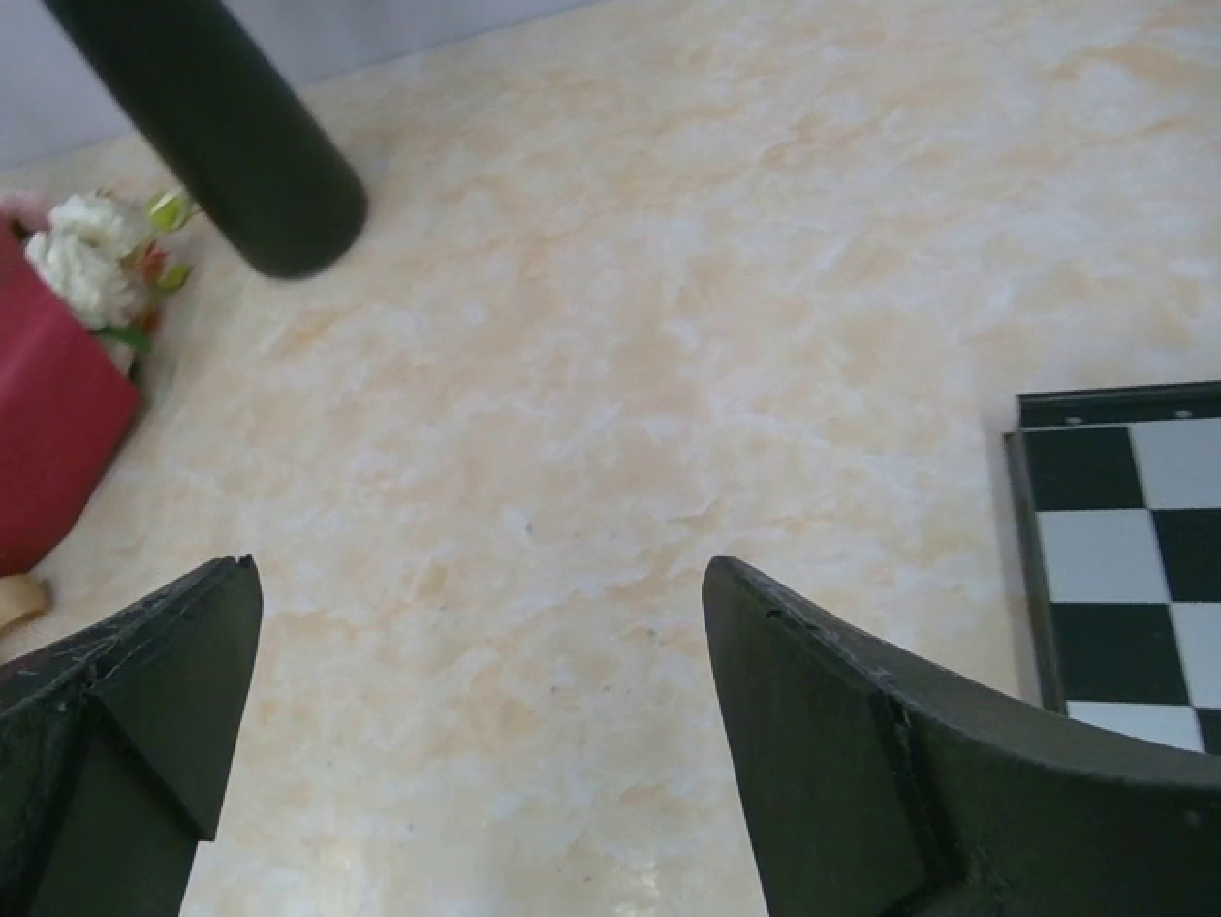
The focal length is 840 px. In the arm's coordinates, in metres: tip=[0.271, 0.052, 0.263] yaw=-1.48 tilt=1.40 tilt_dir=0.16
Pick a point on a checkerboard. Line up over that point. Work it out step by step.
Checkerboard: at (1165, 472)
Where the gripper would land: (693, 785)
Offset right in the picture ≈ 0.193 m
Offset up in the picture ≈ 0.094 m
Picture right, in the arm's axes = (cos(yaw), sin(yaw)) = (cos(-1.48), sin(-1.48)) = (0.091, -0.996)
Picture up, in the arm's axes = (-sin(yaw), cos(yaw)) = (0.996, 0.091)
Move = offset right × picture right + offset up × picture up = 0.193 × (0.091, -0.996) + 0.094 × (0.996, 0.091) = (0.111, -0.184) m
Goal = tip + move = (0.271, 0.052) + (0.111, -0.184) = (0.382, -0.132) m
Length of the move = √(0.111² + (-0.184)²) = 0.215 m
Lined up already (within 0.02 m)? 0.215 ≥ 0.02, so no
